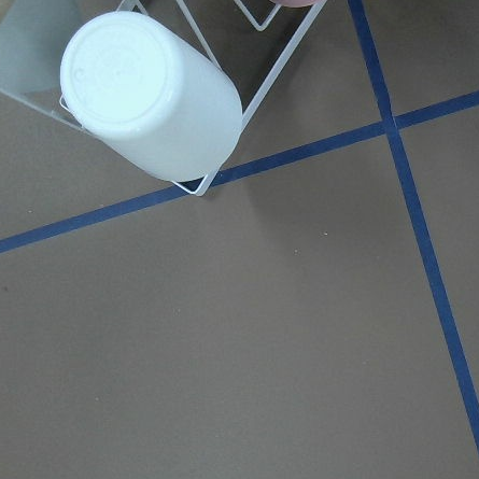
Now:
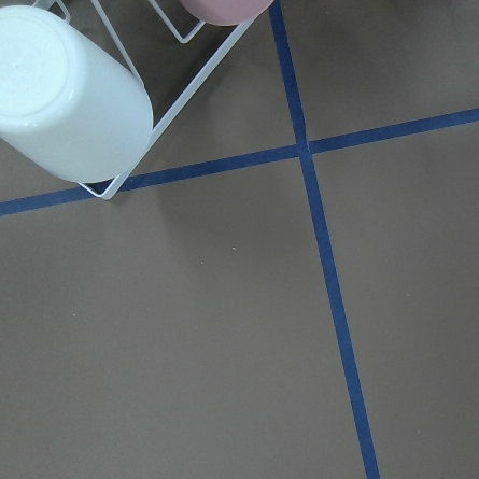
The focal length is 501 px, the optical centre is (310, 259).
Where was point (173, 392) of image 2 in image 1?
[278, 379]
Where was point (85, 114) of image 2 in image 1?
[184, 113]
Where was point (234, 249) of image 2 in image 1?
[326, 234]
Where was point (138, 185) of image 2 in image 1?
[228, 179]
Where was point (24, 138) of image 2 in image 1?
[127, 143]
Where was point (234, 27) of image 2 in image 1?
[309, 7]
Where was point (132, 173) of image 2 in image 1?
[222, 168]
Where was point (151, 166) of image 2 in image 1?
[238, 158]
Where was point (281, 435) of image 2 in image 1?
[388, 419]
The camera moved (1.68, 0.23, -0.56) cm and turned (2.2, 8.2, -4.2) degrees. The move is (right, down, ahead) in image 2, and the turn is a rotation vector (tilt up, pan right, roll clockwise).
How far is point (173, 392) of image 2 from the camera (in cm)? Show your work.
Same point in image 1: (278, 379)
Lens distortion: small
With the camera's turn undone = (278, 379) rotated by (-2.2, -8.2, 4.2) degrees = (194, 397)
Shift in x = 194 - 173 = 21 px
Pixels from centre = 194 - 310 = -116 px
Depth = (focal length · move right - pixels from centre · move ahead) / shift = (501 · 1.68 - (-116) · (-0.56)) / 21 = (841.68 - 64.96) / 21 = 776.72 / 21 = 37.0 cm
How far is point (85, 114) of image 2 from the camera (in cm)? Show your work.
Same point in image 1: (184, 113)
Lens distortion: small
With the camera's turn undone = (184, 113) rotated by (-2.2, -8.2, 4.2) degrees = (117, 116)
Shift in x = 117 - 85 = 32 px
Pixels from centre = 117 - 310 = -193 px
Depth = (focal length · move right - pixels from centre · move ahead) / shift = (501 · 1.68 - (-193) · (-0.56)) / 32 = (841.68 - 108.08) / 32 = 733.6 / 32 = 22.9 cm
